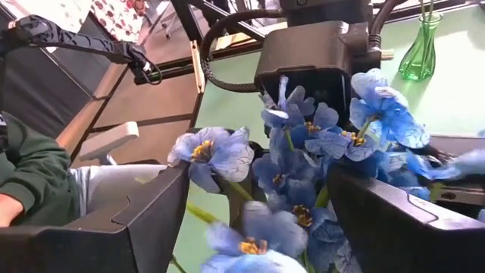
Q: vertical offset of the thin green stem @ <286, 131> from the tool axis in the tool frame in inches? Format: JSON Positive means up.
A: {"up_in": 0.6}
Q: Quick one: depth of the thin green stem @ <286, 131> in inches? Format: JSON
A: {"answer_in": 4.6}
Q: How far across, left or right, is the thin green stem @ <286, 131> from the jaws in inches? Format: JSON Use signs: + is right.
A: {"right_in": 0.4}
